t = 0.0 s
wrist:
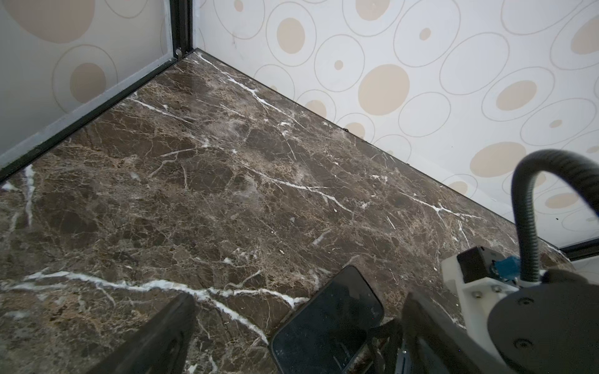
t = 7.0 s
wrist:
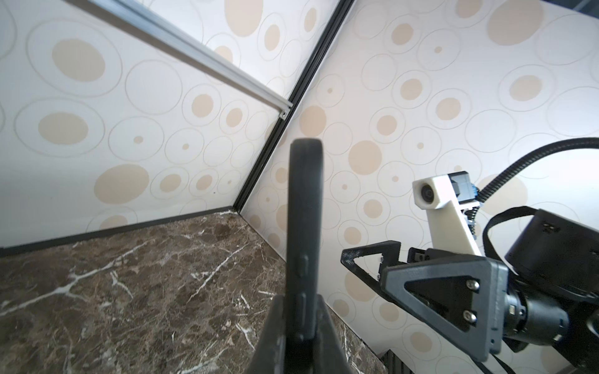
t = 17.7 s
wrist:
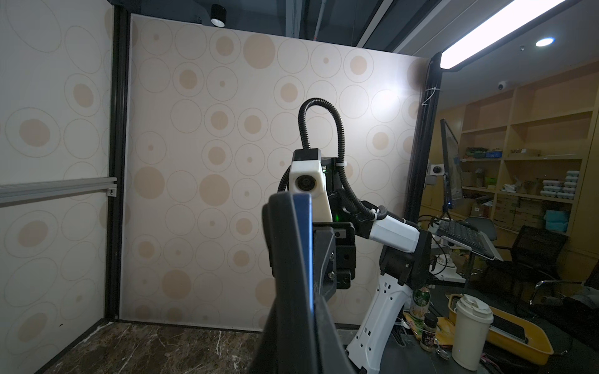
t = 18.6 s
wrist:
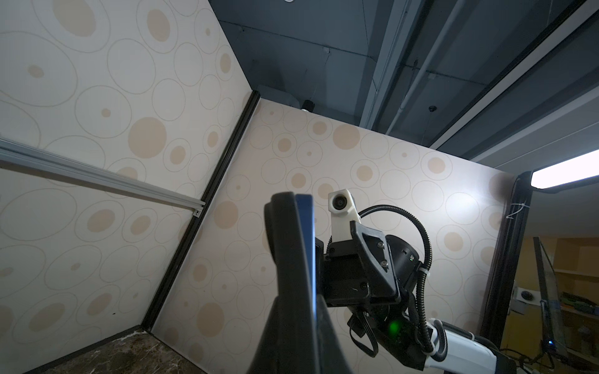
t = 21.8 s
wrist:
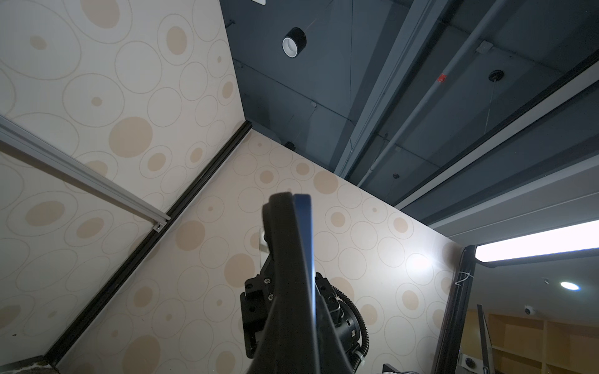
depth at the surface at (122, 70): 44.7 centimeters
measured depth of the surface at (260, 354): 6.2 centimeters
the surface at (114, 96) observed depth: 45.7 centimeters
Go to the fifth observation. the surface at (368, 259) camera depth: 77.7 centimeters
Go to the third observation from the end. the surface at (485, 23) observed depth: 50.4 centimeters
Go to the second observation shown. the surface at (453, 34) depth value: 57.2 centimeters
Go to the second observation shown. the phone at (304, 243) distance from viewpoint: 6.2 centimeters
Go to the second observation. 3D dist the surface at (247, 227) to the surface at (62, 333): 50.1 centimeters
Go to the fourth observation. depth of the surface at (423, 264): 31.5 centimeters
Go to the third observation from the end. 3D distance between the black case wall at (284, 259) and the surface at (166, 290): 89.4 centimeters
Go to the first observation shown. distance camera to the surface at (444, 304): 33.7 centimeters
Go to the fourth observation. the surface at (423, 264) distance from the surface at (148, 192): 66.8 centimeters
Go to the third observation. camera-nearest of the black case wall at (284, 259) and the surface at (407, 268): The black case wall at (284, 259)
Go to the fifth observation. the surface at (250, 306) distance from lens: 22.2 centimeters
